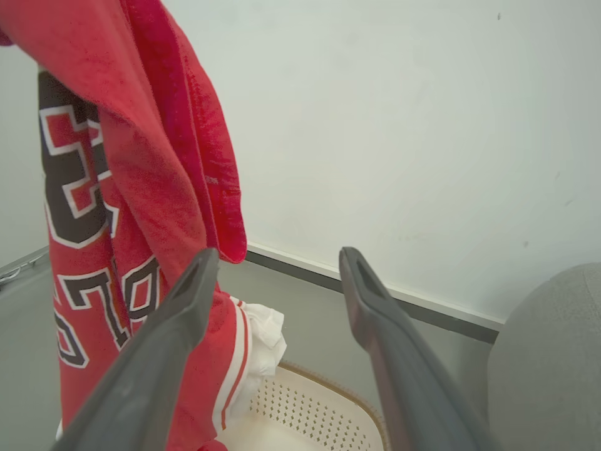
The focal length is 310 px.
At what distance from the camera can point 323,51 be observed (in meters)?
0.580

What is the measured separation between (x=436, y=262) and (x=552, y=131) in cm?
28.6

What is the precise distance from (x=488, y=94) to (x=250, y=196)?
53.8 cm

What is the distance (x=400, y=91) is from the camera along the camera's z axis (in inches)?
21.41

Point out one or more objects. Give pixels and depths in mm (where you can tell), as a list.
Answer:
- hanging clothing [132, 188]
- seat [583, 357]: 330 mm

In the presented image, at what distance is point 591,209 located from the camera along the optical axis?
0.471 metres

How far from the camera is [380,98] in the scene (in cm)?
56.4

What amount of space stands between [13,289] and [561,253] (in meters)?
1.106

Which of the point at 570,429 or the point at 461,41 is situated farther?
the point at 461,41

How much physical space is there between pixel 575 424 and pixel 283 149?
0.640 m

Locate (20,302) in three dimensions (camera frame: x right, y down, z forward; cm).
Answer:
(-63.9, 17.5, 65.0)

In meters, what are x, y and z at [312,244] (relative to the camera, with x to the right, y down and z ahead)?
(0.031, 0.047, 0.769)

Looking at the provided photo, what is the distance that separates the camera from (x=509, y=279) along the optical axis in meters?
0.570

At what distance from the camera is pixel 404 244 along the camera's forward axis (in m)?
0.647

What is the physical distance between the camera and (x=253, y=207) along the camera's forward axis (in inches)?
31.96

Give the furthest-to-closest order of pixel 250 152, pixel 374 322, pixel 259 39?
pixel 250 152 → pixel 259 39 → pixel 374 322

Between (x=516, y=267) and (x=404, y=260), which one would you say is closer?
(x=516, y=267)

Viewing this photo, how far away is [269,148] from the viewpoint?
0.718m
